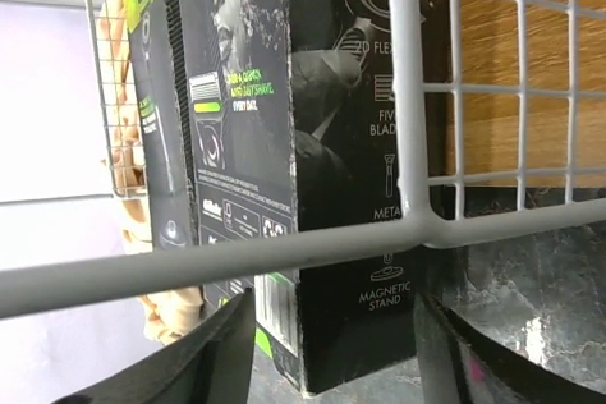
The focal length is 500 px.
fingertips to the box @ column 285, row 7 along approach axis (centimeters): 3.5
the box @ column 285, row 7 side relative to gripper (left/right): left
